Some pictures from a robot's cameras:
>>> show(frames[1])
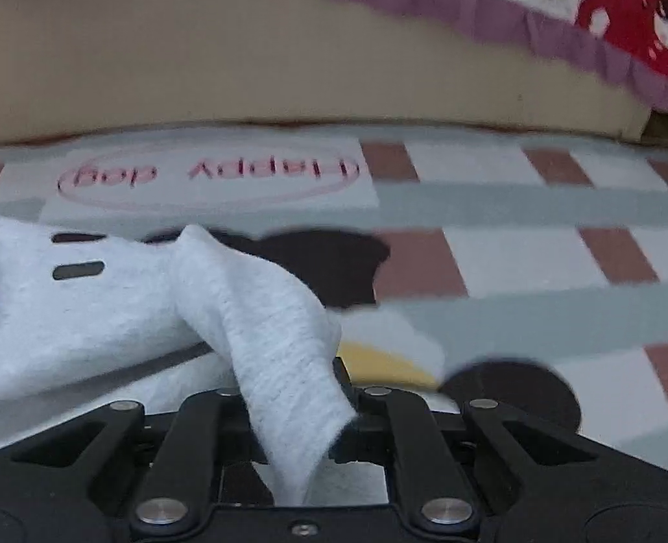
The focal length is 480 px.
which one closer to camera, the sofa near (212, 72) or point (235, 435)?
Point (235, 435)
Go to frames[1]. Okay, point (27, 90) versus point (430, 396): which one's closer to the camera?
Point (430, 396)
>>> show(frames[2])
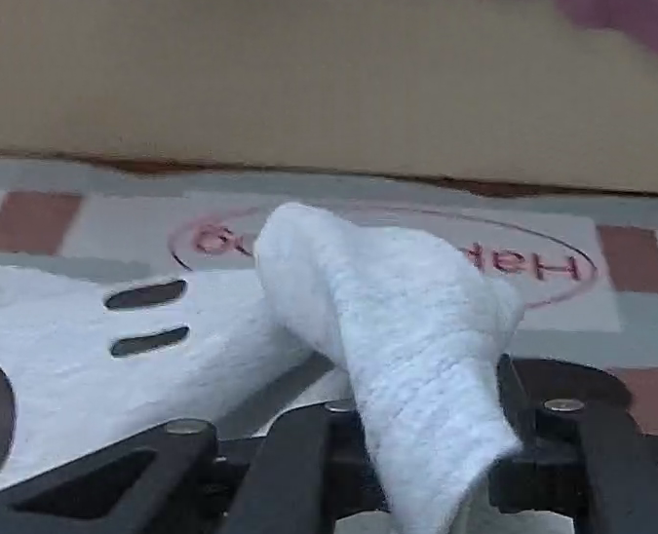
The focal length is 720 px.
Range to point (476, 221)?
Roughly 491 mm
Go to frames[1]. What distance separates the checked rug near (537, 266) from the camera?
Roughly 370 mm
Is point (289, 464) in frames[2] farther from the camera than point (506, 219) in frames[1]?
No
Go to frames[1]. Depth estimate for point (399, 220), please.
Roughly 392 mm
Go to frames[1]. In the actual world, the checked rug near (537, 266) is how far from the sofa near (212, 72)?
Roughly 342 mm
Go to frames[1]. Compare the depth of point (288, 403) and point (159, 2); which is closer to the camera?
Point (288, 403)
